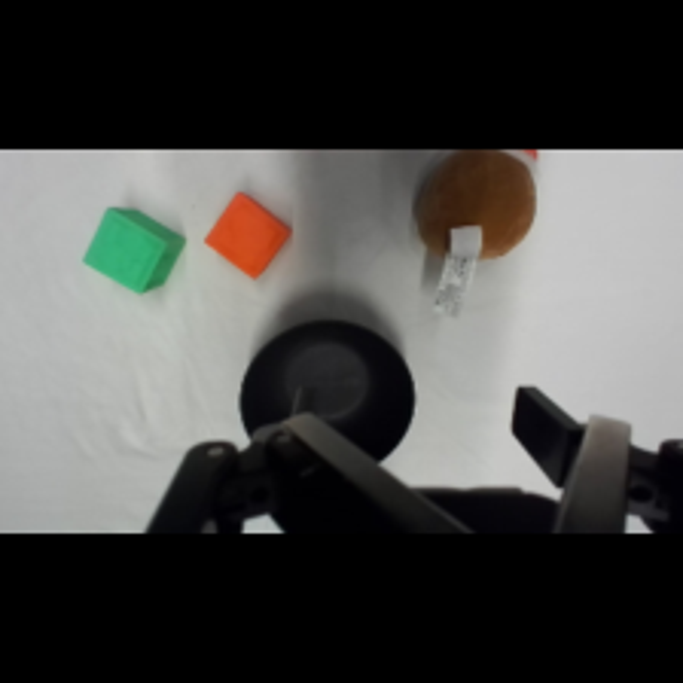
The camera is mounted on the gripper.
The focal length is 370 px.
**Would the small green cube at (129, 248) be cut away before the middle if you cropped the photo bit by bit from its right side?**
No

**Suppose the small orange cube at (248, 236) gets packed so it sits right over the small green cube at (129, 248). In the photo, does the small orange cube at (248, 236) move left or right?**
Left

